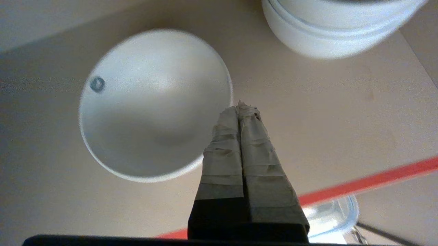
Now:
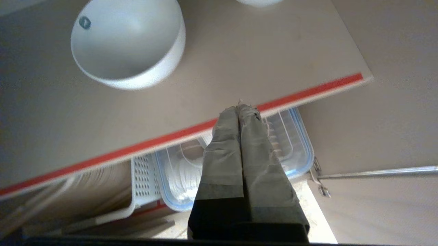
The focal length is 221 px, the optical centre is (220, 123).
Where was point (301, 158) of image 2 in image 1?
[345, 212]
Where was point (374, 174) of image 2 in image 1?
out of view
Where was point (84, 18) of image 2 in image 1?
[97, 79]
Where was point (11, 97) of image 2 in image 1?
[5, 158]
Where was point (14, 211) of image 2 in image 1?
out of view
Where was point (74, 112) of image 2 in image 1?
[81, 184]
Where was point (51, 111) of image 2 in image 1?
[53, 181]
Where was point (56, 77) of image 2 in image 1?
[60, 135]
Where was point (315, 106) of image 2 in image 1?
hidden
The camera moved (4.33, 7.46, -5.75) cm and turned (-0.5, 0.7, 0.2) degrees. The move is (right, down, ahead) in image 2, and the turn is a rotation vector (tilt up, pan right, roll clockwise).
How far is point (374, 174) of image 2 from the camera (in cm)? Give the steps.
In image 1: out of view, so can't triangulate
Depth by eye ~ 28.0 cm
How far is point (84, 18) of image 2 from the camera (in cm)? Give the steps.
In image 1: (97, 79)
Lens distortion: small
With the camera's turn undone = (97, 79) rotated by (0.5, -0.7, -0.2) degrees = (93, 77)
Disparity in y = 77 - 18 = 59 px
Pixels from centre = 77 - 123 = -46 px
Depth = (focal length * move down - pixels from centre * move ahead) / disparity = (221 * 7.46 - (-46) * (-5.75)) / 59 = (1648.66 - 264.5) / 59 = 1384.16 / 59 = 23.5 cm
